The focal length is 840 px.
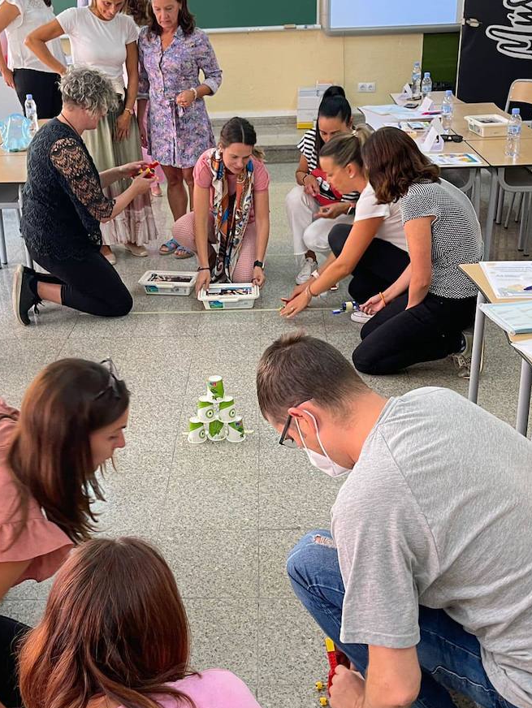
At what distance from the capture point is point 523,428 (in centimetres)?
266

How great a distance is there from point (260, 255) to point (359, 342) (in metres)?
0.81

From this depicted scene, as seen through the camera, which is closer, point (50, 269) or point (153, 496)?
point (153, 496)

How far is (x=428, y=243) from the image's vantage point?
336 cm

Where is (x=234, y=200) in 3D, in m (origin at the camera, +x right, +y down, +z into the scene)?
(-0.16, -0.78, 4.31)

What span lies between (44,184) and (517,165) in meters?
2.33

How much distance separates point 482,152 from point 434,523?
3574 mm

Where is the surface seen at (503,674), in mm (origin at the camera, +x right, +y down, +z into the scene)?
(448, 606, 1611)

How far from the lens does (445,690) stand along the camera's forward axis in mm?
1818

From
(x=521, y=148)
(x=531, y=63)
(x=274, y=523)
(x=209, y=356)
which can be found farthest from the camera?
(x=531, y=63)

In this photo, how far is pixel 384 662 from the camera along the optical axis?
148 centimetres

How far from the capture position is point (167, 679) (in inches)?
39.3

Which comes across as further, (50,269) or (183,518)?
(50,269)

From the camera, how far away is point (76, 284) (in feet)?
13.6

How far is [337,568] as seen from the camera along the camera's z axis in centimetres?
180

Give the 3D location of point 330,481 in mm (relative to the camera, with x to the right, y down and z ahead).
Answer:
(219, 432, 2870)

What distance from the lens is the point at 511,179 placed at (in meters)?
4.79

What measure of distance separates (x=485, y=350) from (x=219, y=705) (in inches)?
123

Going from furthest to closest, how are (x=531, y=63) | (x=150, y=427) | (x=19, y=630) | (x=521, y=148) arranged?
(x=531, y=63) → (x=521, y=148) → (x=150, y=427) → (x=19, y=630)

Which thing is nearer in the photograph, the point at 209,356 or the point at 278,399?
the point at 278,399

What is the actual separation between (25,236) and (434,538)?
317 centimetres

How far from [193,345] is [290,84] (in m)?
4.48

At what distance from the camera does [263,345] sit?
13.0ft
